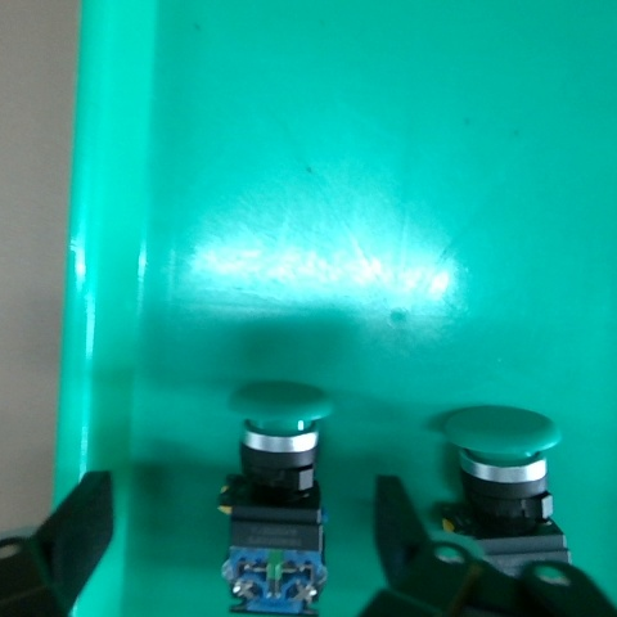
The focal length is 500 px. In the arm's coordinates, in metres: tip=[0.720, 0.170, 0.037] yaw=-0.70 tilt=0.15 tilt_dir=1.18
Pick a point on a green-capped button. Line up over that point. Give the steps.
Green-capped button: pixel (275, 500)
Going straight down, the gripper lands at: (251, 479)
Gap right in the picture ≈ 0.009 m
Gap up in the picture ≈ -0.007 m
Picture right, in the arm's axes = (cos(yaw), sin(yaw)) = (cos(-0.70), sin(-0.70)) = (0.765, -0.644)
Picture up, in the arm's axes = (-sin(yaw), cos(yaw)) = (0.644, 0.765)
Move = gap right · picture right + gap up · picture up = 0.009 · (0.765, -0.644) + (-0.007) · (0.644, 0.765) = (0.002, -0.011) m
New position = tip + move = (0.720, 0.170) + (0.002, -0.011) = (0.722, 0.159) m
Length of the move = √(0.002² + (-0.011)²) = 0.011 m
Lined up before moving (within 0.02 m)? 0.011 < 0.02, so yes
